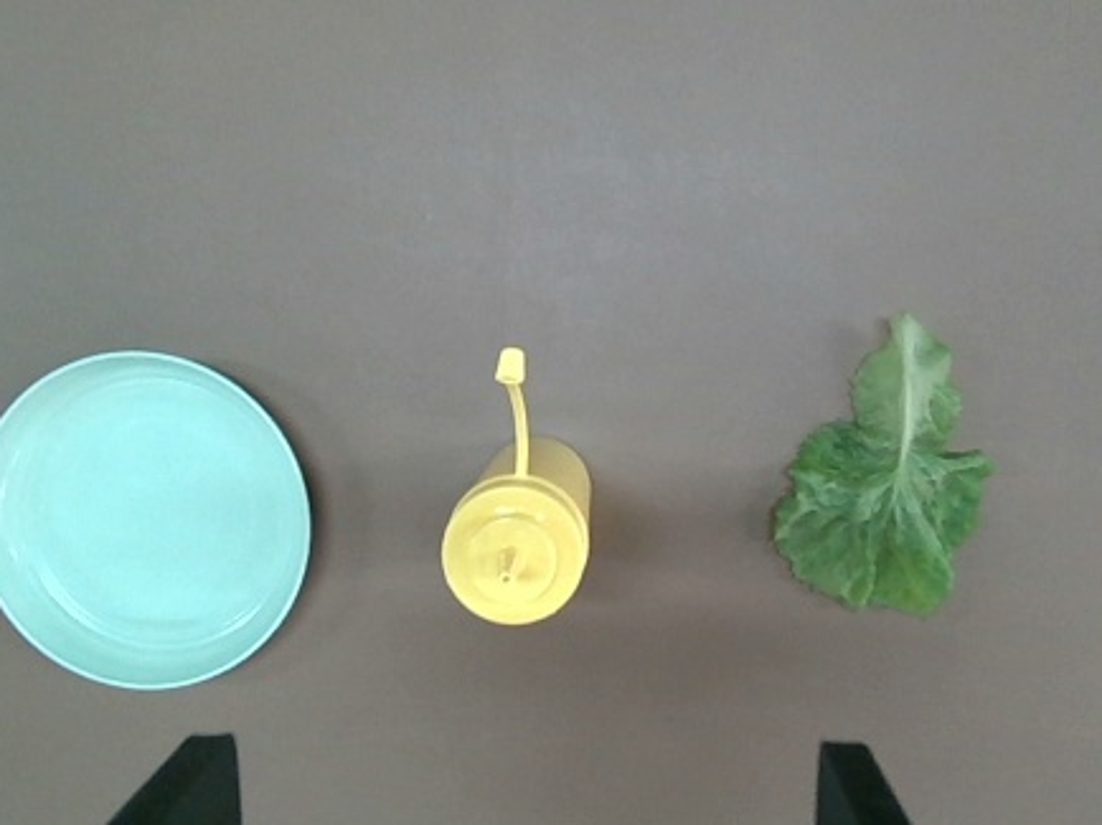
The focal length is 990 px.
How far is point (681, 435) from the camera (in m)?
0.578
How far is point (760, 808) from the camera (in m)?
0.596
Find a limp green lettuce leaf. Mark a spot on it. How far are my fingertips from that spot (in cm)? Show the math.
Where the fingertips would meet: pixel (538, 768), depth ≈ 16.4 cm
Limp green lettuce leaf: pixel (869, 521), depth ≈ 56.4 cm
Ahead = object depth - fingertip depth = 56.4 - 16.4 = 40.0 cm
Right of the fingertips ≈ 16.4 cm
Down from the fingertips ≈ 0.4 cm
Distance = √(ahead² + right² + down²) = √(40.0² + 16.4² + 0.4²) = 43.2 cm
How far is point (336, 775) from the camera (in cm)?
60.2
